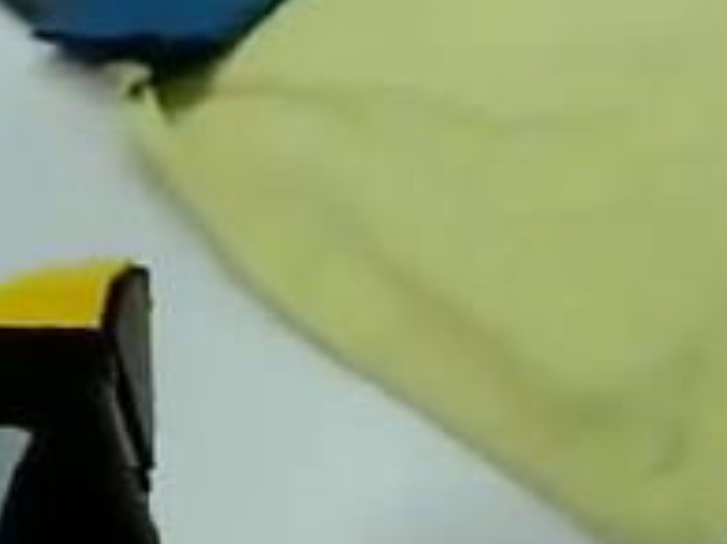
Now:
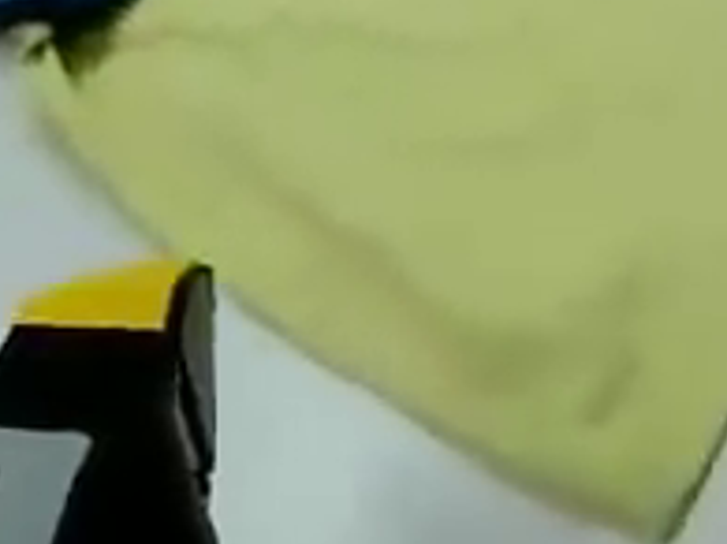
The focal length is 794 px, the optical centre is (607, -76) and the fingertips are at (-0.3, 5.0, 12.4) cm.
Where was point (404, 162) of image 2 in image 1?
[492, 228]
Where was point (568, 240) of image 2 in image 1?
[639, 309]
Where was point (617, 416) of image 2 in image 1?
[672, 469]
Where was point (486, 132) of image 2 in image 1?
[569, 205]
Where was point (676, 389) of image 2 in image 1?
[724, 448]
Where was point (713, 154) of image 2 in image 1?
out of view
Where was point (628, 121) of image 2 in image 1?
[700, 201]
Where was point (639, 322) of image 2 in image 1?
[697, 386]
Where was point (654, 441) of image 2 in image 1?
[701, 498]
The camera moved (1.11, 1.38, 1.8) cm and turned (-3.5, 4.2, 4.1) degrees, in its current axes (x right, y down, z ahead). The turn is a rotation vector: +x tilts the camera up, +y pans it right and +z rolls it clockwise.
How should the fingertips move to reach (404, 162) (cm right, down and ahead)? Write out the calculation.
Same point in image 1: (492, 228)
Lens distortion: too large to triangulate
Depth by eye ≈ 20.6 cm
Right of the camera ≈ -5.6 cm
Down from the camera ≈ 6.5 cm
Offset = (right, down, depth) - fingertips = (-5.6, 6.5, 20.6) - (-0.3, 5.0, 12.4) = (-5.3, 1.5, 8.2) cm
If I closed now, would that point be between the fingertips? no
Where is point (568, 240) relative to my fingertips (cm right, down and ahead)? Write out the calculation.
Same point in image 1: (639, 309)
Lens distortion: too large to triangulate
Depth by eye ≈ 18.8 cm
Right of the camera ≈ -1.0 cm
Down from the camera ≈ 7.9 cm
Offset = (right, down, depth) - fingertips = (-1.0, 7.9, 18.8) - (-0.3, 5.0, 12.4) = (-0.7, 2.9, 6.4) cm
If I closed now, would that point be between the fingertips? no
